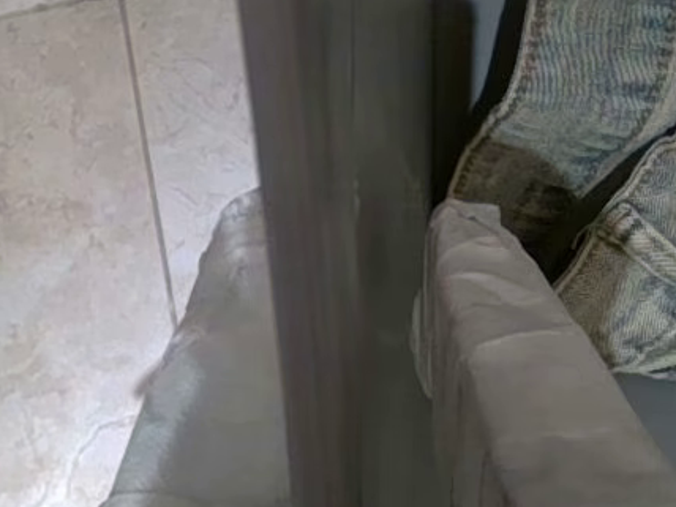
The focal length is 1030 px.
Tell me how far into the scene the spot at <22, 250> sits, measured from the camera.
70.7 cm
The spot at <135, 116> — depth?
70.6 cm
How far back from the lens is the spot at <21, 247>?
70.7 cm
